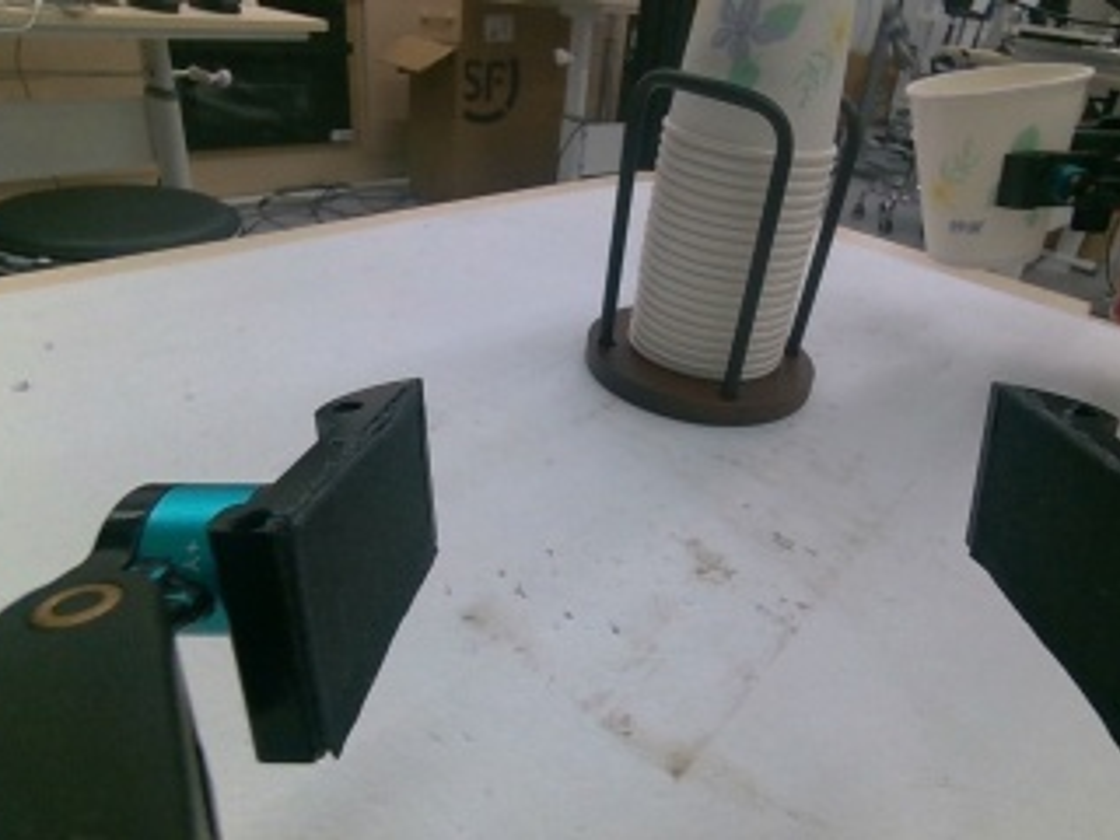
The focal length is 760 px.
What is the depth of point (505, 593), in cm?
22.3
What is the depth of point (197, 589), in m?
0.07
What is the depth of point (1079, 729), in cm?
20.6
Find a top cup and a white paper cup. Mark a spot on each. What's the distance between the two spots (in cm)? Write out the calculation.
Top cup: at (771, 43), depth ≈ 27.1 cm
White paper cup: at (1002, 110), depth ≈ 32.0 cm
Offset in the image plane ≈ 10.7 cm
Depth offset = 32.0 - 27.1 = 4.9 cm
Straight-line distance = sqrt(offset in the image plane^2 + depth offset^2) = sqrt(10.7^2 + 4.9^2) = 11.8 cm
